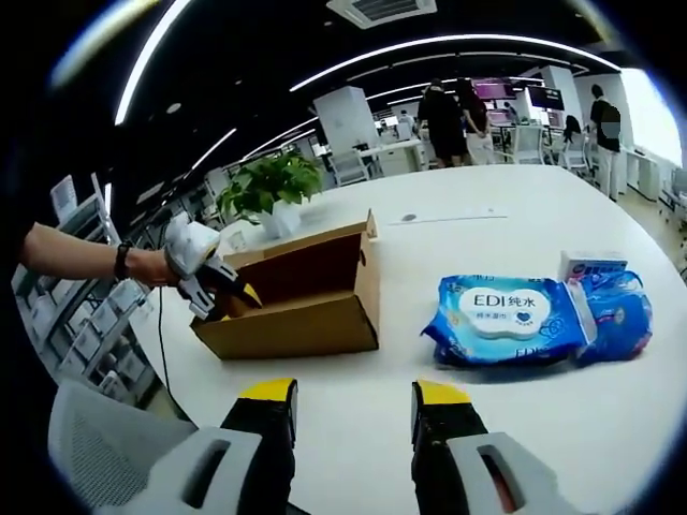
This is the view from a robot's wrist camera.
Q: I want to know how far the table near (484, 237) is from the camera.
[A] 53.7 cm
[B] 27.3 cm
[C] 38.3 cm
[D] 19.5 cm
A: [C]
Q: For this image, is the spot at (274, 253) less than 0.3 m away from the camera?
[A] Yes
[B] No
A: [B]
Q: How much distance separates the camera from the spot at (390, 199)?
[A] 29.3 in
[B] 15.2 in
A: [A]
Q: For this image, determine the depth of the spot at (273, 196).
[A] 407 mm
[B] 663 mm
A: [B]
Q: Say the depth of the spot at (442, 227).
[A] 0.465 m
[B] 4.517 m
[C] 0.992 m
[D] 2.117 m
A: [A]
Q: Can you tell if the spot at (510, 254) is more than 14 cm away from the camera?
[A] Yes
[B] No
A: [A]
